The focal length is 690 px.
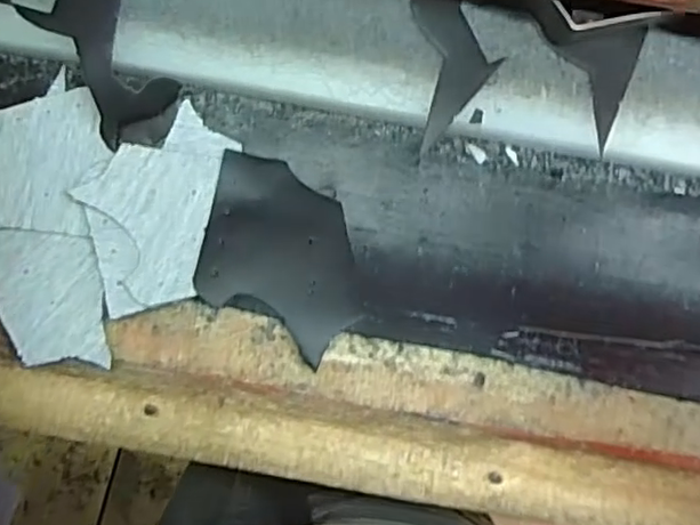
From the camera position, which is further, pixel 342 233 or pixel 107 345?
pixel 342 233

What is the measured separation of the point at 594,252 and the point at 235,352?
24.8 centimetres

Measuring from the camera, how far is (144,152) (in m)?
0.450

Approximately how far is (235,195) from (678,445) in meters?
0.318

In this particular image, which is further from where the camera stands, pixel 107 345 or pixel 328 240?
pixel 328 240

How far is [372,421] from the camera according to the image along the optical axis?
17.08 inches

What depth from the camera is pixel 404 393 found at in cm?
45.5

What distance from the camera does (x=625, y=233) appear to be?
48.7 centimetres

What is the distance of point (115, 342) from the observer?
1.423 ft

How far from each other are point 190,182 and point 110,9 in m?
0.126

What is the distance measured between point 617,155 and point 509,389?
16.4cm

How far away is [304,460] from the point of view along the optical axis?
16.13 inches

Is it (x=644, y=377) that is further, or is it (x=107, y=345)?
(x=644, y=377)

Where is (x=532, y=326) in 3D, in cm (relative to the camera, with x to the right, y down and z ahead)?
(11.4, 3.8, 46.4)

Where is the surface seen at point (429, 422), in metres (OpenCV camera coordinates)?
(0.047, 0.097, 0.453)

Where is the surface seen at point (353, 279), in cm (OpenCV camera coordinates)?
(0.0, 0.9, 45.7)

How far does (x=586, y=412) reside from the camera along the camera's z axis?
18.31 inches

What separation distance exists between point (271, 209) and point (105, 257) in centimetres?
11.3

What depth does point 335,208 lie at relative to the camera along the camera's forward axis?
0.467 meters

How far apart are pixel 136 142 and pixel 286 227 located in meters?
0.121

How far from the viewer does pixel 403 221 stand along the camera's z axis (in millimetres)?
472
